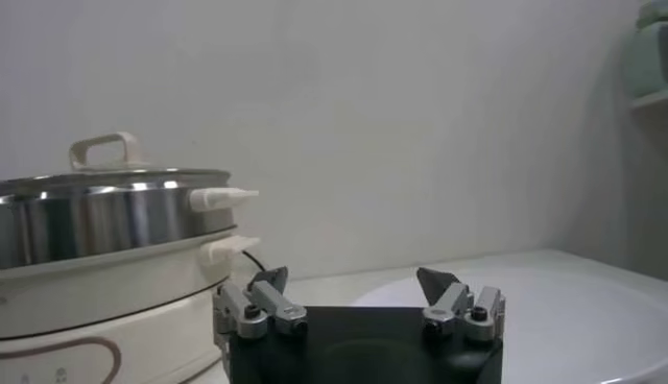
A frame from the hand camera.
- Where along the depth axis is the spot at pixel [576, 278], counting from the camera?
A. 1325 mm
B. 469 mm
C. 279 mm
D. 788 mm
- B
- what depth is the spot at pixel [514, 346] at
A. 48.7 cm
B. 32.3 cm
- B
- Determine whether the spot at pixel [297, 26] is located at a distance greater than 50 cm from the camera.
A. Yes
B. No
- A
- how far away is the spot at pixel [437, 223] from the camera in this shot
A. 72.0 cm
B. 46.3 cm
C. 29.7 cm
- A
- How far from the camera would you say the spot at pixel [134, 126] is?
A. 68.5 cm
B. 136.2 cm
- A
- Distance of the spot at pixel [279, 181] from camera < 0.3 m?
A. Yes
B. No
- B
